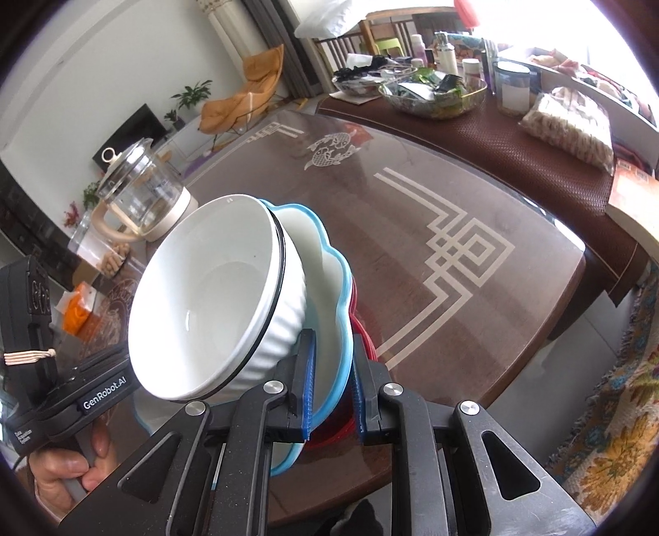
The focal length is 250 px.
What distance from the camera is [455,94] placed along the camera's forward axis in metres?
0.346

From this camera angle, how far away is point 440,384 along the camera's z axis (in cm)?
15.1

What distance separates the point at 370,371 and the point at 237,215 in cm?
11.3

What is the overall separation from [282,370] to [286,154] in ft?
1.333

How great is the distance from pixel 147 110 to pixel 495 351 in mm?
3164

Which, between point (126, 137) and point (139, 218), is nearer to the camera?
point (139, 218)

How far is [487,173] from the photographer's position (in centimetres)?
36.0

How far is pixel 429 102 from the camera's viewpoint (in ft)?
1.257

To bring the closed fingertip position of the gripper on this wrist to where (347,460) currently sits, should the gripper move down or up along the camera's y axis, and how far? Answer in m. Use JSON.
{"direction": "down", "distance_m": 0.096}

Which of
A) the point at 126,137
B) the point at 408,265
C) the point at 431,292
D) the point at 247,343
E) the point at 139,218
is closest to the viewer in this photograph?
the point at 247,343

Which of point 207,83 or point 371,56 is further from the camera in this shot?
point 207,83

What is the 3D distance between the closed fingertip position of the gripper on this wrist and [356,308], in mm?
82

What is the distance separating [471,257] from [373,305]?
0.309 ft

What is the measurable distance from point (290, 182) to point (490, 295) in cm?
29.7

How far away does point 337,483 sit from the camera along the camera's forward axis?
0.136 metres

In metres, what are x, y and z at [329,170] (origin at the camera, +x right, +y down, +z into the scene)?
(0.005, -0.142, 0.332)

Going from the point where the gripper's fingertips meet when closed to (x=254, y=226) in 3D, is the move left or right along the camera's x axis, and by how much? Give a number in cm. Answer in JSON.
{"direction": "left", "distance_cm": 4.1}

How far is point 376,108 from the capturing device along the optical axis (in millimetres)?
548

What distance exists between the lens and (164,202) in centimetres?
42.1

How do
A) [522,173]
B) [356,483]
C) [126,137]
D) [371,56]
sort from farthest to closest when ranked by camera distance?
[126,137] → [371,56] → [522,173] → [356,483]

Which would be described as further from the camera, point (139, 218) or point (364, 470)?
point (139, 218)

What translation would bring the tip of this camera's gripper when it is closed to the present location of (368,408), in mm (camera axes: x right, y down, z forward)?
(12, 6, -57)

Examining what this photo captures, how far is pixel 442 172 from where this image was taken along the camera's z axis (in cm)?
25.3

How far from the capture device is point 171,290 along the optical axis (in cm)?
14.8

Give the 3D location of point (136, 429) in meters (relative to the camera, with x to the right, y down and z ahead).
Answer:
(-0.246, 0.204, 0.214)

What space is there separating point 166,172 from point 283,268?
46.7cm

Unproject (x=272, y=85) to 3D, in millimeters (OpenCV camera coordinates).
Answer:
(-421, -1468, 1564)
